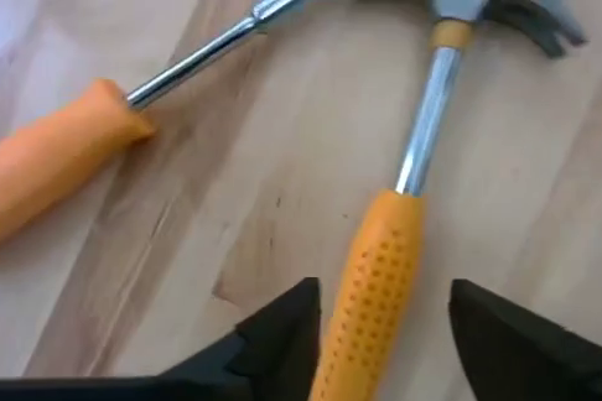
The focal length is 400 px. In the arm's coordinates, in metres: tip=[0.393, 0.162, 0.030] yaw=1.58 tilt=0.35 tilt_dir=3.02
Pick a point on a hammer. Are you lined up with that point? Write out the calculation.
Hammer: at (383, 267)
Going straight down, the gripper lands at: (389, 291)
Gap right in the image ≈ -0.002 m
Gap up in the image ≈ 0.007 m
Image right, in the arm's axes = (cos(yaw), sin(yaw)) = (cos(1.58), sin(1.58)) = (-0.009, 1.000)
Image up, in the arm's axes = (-sin(yaw), cos(yaw)) = (-1.000, -0.009)
Move = gap right × image right + gap up × image up = -0.002 × (-0.009, 1.000) + 0.007 × (-1.000, -0.009) = (-0.007, -0.002) m
New position = tip + move = (0.393, 0.162) + (-0.007, -0.002) = (0.386, 0.160) m
Length of the move = √((-0.007)² + (-0.002)²) = 0.007 m
Lined up (within 0.02 m)? 0.007 < 0.02, so yes
